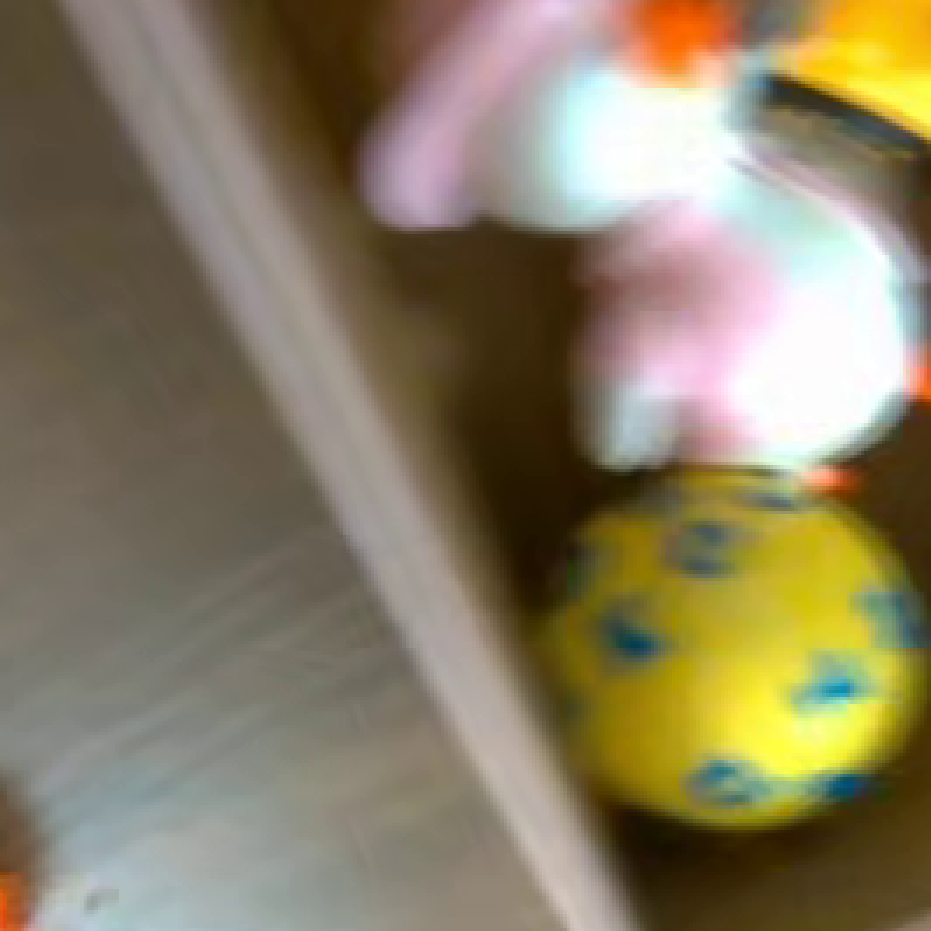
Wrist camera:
Question: Turning the picture 90 degrees anticlockwise into portrait, which half would hold the yellow ball, the bottom or top?
Answer: Top

Question: Suppose the yellow ball gets nudged to the right in the picture; would it end up more centred?
Answer: No

